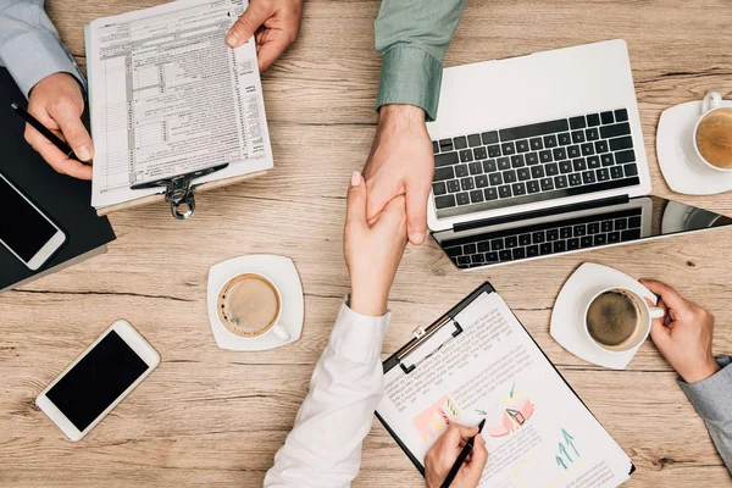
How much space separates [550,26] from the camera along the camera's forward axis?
3.35ft

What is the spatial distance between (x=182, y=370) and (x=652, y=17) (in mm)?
1154

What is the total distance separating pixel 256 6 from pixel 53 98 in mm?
429

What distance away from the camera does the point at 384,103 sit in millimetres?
920

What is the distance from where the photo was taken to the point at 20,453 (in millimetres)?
1046

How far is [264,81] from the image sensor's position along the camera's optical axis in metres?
1.05

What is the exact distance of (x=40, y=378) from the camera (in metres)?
1.05

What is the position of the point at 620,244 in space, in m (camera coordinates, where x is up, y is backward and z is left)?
(0.00, -0.95, -0.47)

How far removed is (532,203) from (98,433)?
0.96 meters

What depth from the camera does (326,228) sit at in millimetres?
1026

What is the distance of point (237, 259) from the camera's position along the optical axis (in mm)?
1016

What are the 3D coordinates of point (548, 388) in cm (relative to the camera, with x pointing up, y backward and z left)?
(-28, -100, -35)

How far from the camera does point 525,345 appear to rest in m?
1.00

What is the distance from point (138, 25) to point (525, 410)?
3.43 ft

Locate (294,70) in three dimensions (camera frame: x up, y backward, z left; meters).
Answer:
(0.35, -1.04, 0.14)

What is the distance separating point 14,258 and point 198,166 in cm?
45

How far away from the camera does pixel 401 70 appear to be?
908 millimetres

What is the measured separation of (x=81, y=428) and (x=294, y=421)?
422 millimetres
